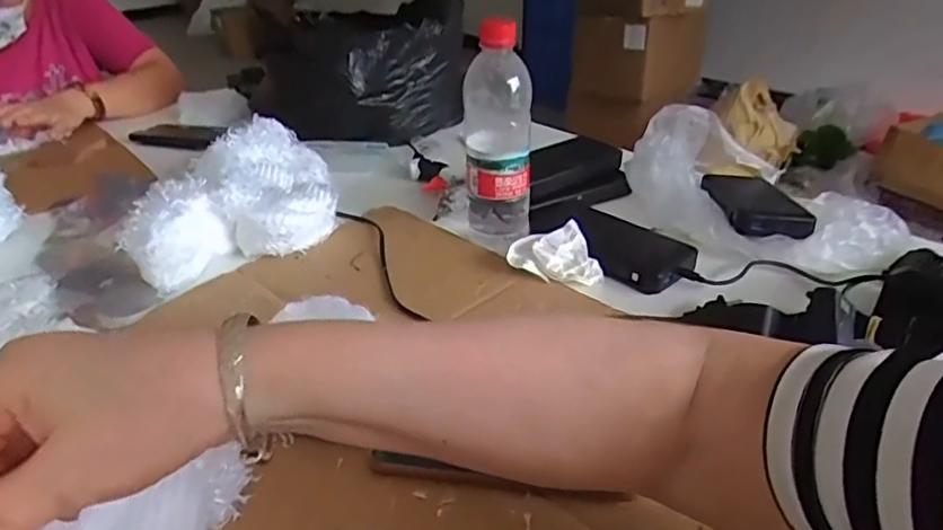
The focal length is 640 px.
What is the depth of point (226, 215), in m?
0.655
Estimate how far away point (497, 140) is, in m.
0.580
